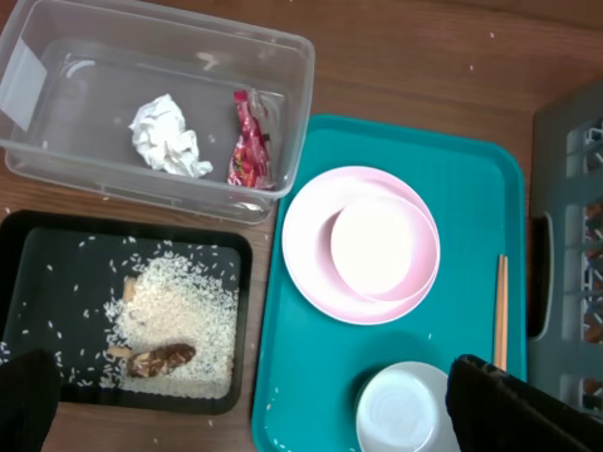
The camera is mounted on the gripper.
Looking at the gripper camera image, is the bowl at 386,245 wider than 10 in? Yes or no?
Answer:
No.
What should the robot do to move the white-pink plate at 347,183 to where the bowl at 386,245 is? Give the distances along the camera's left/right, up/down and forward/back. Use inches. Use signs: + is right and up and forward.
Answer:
1.7, -2.9, -0.3
